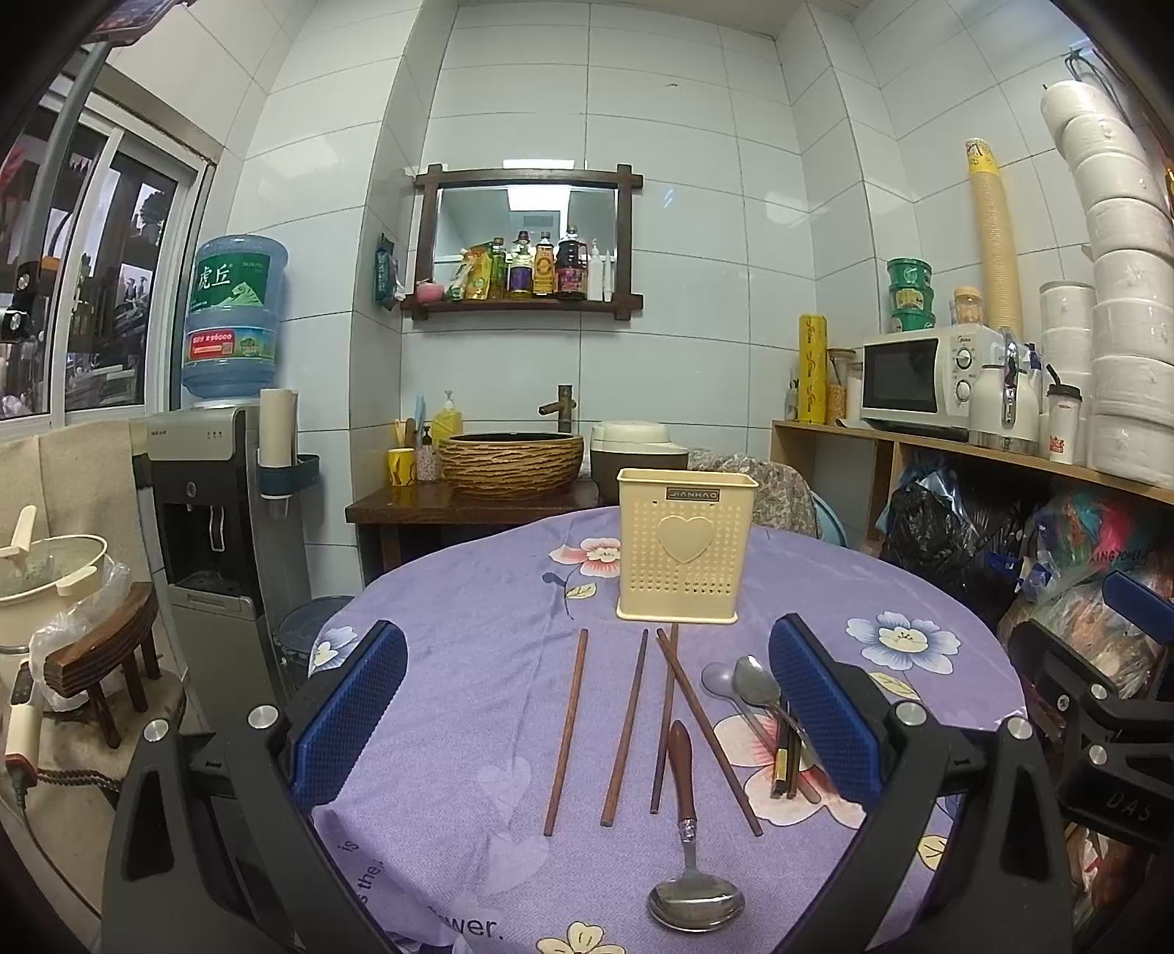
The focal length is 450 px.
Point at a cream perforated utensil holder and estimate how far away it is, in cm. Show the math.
Location: (682, 521)
Edge pixels: (621, 543), (745, 549)
Size in pixels = √((745 − 621)² + (549 − 543)²) = 124 px
True size ≈ 12.8 cm
Distance from the camera = focal length × true size / size in pixels = 450 × 12.8 / 124 = 46.5 cm
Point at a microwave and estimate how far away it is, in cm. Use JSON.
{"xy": [919, 376], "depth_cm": 86.8}
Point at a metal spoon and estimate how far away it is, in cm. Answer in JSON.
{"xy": [715, 677], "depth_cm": 34.0}
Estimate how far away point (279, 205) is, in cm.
83.6
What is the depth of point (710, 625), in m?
0.452
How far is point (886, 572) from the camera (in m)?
0.557
